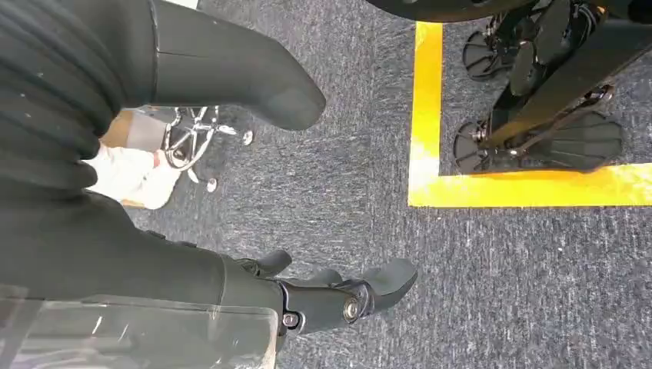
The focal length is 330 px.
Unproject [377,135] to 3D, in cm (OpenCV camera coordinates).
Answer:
(11.0, -11.1, 72.2)

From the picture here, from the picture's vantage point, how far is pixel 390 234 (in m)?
0.662

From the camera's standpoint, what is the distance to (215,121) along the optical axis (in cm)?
98.4

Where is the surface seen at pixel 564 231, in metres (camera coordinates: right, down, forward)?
(0.361, 0.069, 0.500)

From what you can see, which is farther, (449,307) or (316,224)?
(316,224)

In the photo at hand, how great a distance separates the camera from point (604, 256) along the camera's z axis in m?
0.466

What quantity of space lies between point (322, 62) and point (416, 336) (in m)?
0.663

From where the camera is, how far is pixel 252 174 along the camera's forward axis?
909 millimetres

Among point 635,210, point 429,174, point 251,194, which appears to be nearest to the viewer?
point 635,210

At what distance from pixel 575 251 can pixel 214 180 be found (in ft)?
2.860

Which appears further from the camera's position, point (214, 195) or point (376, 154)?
point (214, 195)

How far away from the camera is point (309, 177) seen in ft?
2.636

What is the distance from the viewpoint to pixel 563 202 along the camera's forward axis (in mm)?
507

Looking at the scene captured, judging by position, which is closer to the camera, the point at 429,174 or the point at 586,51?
the point at 586,51

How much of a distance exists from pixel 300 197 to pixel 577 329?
0.568 meters

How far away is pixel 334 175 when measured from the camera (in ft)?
2.512

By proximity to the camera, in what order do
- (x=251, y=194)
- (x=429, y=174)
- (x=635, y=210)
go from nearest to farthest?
(x=635, y=210) < (x=429, y=174) < (x=251, y=194)

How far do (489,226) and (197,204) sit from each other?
0.806 m

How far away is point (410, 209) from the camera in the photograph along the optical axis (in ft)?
2.127

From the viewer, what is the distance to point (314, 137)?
81.9cm

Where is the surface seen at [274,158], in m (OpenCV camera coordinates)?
(-0.138, -0.074, 0.878)

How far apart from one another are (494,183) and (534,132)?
13.8 cm

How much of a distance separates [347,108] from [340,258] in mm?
344
